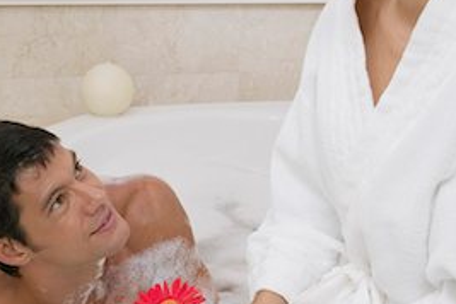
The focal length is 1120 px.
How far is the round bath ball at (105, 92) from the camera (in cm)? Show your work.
Opposite edges: (81, 89), (135, 89)
True size ≈ 14.4 cm
Size in pixels = 135 − 81 = 54 px
Depth = focal length × true size / size in pixels = 1120 × 14.4 / 54 = 298.7 cm
